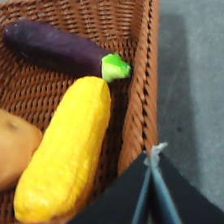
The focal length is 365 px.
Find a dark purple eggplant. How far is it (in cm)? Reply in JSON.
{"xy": [55, 48], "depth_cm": 34.0}
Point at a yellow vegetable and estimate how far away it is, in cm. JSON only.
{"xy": [67, 147], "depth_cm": 23.0}
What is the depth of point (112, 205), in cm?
8.8
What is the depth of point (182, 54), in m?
0.37
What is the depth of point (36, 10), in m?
0.40
